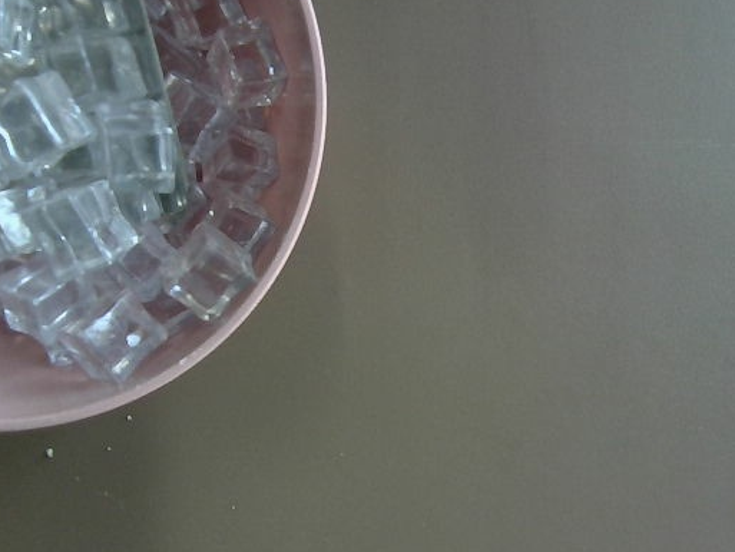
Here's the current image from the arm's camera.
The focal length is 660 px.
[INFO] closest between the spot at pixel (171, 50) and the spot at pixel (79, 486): The spot at pixel (171, 50)
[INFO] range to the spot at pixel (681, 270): 31.5 cm
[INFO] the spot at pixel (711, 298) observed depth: 31.6 cm
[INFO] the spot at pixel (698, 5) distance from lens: 31.4 cm
